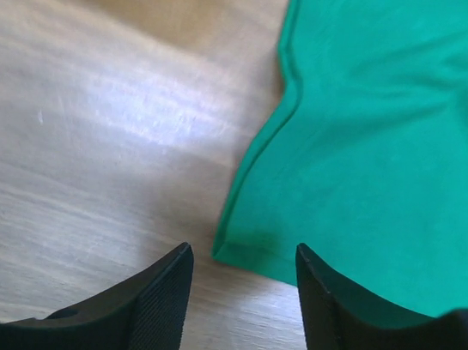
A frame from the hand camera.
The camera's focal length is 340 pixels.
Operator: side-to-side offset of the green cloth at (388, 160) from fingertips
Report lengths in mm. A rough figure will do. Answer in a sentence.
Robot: Centering the tool tip on the green cloth calls for a sideways translation of 73 mm right.
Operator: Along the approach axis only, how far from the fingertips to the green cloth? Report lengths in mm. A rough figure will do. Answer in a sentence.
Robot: To be level with the green cloth, the gripper must still advance 47 mm.
